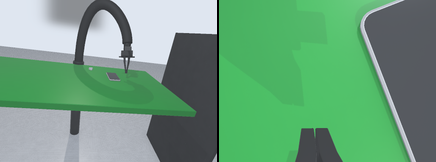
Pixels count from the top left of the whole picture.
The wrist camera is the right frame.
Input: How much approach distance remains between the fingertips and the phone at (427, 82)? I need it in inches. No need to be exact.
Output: 1 in in the pointing direction.
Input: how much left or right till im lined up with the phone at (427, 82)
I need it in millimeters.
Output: 69 mm to the right, roughly.
